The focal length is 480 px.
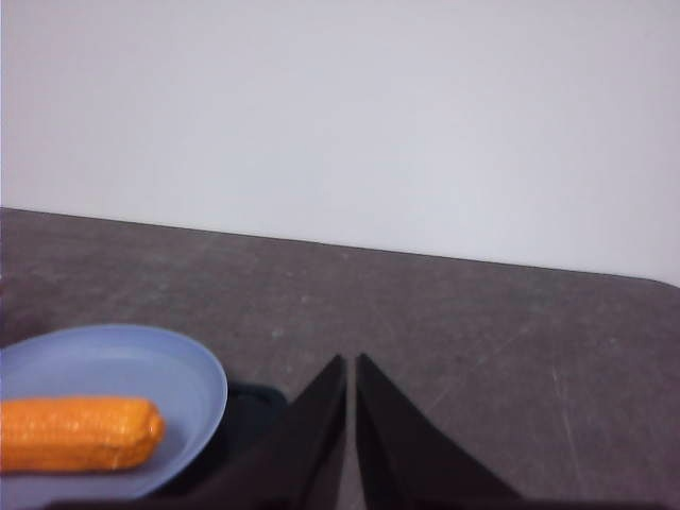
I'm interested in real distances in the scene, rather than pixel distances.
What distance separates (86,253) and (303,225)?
0.304 meters

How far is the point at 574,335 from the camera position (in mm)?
561

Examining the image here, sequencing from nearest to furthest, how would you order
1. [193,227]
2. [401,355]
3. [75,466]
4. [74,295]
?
[75,466] → [401,355] → [74,295] → [193,227]

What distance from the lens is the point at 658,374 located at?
0.498 metres

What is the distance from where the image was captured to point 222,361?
1.468 ft

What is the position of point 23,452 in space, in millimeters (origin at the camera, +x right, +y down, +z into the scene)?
(-196, 120, 289)

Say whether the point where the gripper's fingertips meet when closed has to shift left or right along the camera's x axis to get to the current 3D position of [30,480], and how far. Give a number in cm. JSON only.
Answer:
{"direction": "left", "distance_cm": 20.1}

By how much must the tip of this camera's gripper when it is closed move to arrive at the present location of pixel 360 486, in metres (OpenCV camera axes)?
(0.007, 0.130, 0.207)

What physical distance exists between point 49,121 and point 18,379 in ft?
1.646

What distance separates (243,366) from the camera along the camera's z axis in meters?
0.445

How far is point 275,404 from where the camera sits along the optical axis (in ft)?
1.279

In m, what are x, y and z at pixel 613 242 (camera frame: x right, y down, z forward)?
(0.402, -0.016, 0.731)

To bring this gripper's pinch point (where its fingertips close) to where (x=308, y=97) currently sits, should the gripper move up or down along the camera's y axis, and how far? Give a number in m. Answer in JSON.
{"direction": "up", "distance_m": 0.254}

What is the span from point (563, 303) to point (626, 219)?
7.49 inches

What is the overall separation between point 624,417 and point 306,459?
17.71 inches

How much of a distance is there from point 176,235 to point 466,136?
1.497 ft

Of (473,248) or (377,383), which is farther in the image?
(473,248)

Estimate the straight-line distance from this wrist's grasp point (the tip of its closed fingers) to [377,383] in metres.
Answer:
0.022

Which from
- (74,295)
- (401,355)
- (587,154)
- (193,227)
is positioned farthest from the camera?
(193,227)

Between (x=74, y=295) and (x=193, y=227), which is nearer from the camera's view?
(x=74, y=295)

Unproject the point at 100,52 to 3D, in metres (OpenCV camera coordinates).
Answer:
(-0.354, -0.287, 0.686)

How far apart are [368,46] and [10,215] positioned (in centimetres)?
59.9

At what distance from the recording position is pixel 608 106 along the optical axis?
66.0cm

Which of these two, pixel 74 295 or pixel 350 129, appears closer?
pixel 74 295

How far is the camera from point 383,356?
0.480 meters

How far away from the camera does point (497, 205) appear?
72.3cm

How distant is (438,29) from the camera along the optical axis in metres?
0.643
